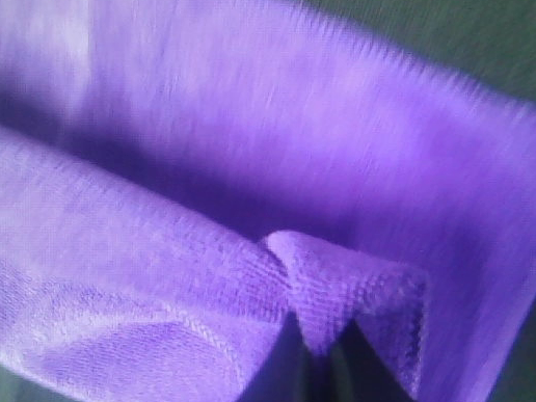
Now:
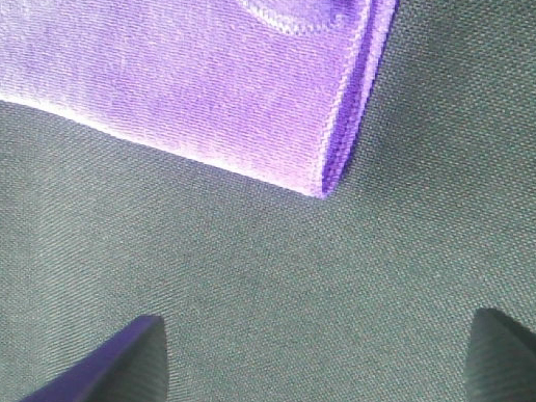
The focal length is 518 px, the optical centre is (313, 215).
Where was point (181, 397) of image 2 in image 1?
out of view
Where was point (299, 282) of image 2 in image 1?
out of view
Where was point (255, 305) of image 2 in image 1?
out of view
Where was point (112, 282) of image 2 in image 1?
out of view
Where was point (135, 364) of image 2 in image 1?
on the gripper
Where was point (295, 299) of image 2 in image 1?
out of view
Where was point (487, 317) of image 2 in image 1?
on the gripper
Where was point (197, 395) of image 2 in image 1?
out of view
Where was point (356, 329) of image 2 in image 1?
out of view
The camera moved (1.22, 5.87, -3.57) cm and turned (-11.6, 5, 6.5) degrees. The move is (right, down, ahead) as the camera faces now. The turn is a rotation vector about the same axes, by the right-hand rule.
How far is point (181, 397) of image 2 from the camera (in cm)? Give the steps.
Match in image 1: out of view, so can't triangulate
Depth by eye ~ 31.1 cm
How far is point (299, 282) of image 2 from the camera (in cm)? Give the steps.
Match in image 1: out of view, so can't triangulate
Depth by eye ~ 26.3 cm
